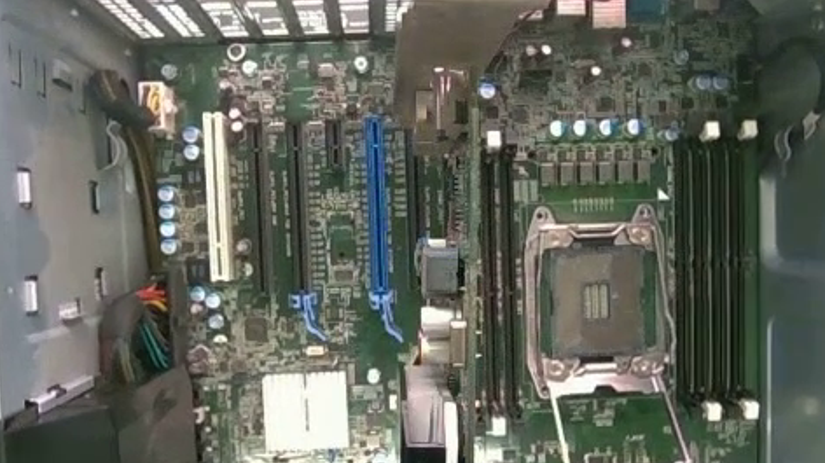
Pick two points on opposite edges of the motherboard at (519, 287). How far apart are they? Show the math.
Physical span ≈ 30.6 cm
Edge pixels: (188, 317), (756, 266)
Apparent span = √((756 − 188)² + (317 − 266)²) = 570 px
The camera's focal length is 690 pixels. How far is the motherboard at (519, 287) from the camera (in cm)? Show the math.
Depth = focal length × physical span / apparent span = 690 × 30.6 / 570 = 37.0 cm
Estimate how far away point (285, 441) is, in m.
0.37
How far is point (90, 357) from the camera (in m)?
0.29
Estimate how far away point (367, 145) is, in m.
0.36
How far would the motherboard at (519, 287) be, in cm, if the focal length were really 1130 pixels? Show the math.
Depth = focal length × physical span / apparent span = 1130 × 30.6 / 570 = 60.7 cm
